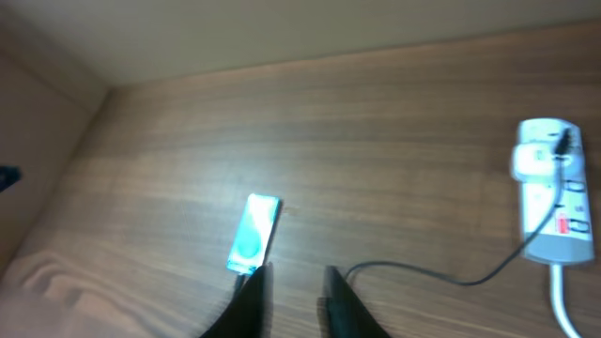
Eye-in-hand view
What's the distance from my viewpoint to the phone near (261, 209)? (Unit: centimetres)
58.0
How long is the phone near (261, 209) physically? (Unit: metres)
0.148
